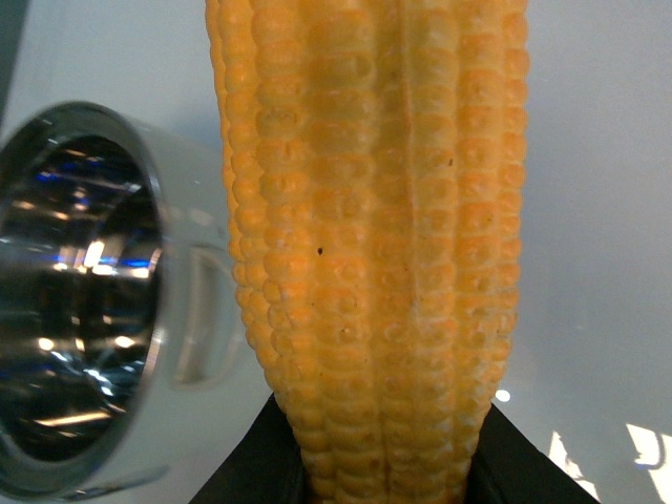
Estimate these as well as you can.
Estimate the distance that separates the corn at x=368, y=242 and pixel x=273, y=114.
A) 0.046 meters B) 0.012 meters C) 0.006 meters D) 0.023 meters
D

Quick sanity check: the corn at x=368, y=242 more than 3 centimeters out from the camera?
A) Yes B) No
A

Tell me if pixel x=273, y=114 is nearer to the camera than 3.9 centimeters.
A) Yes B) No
B

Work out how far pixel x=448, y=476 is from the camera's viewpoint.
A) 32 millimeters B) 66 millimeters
B

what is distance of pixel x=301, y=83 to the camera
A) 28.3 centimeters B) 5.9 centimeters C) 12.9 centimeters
B

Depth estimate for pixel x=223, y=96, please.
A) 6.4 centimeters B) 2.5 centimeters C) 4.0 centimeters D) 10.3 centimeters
A

